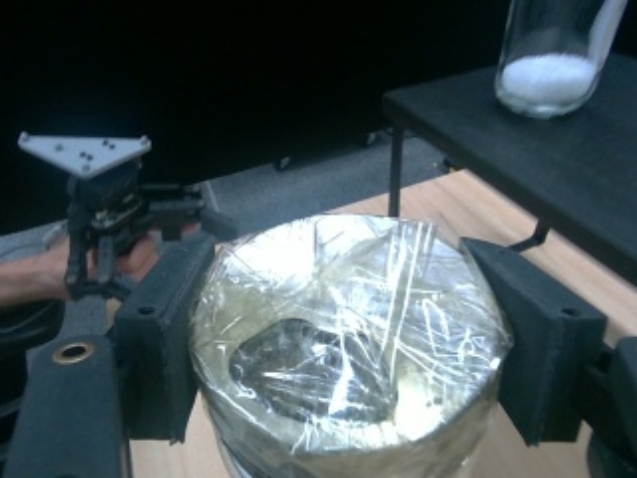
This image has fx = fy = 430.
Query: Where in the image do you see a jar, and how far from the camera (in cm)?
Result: column 345, row 349, 7.8 centimeters
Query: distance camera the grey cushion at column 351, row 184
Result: I don't see any grey cushion in this image.
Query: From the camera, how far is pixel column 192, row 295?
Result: 8.6 centimeters
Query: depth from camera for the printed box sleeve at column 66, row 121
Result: I can't tell, because I don't see any printed box sleeve.
